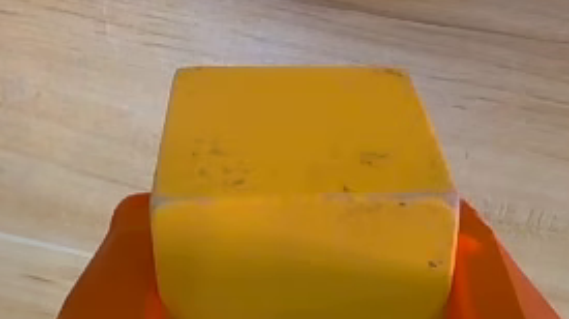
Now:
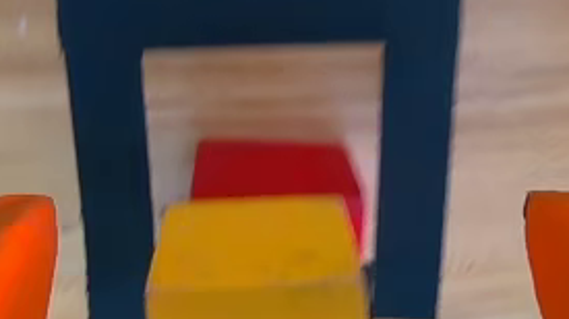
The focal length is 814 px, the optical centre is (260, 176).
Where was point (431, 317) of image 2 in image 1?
out of view
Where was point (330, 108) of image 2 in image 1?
out of view
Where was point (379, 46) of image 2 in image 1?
out of view
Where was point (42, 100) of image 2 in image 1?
out of view
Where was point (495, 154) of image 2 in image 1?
out of view
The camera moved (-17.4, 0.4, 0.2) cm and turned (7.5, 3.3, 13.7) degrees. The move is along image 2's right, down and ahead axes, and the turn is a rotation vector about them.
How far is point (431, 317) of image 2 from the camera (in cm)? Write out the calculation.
In image 1: out of view, so can't triangulate
Depth ≈ 23.9 cm
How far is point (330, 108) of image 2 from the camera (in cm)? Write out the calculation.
In image 1: out of view, so can't triangulate
Depth ≈ 21.6 cm
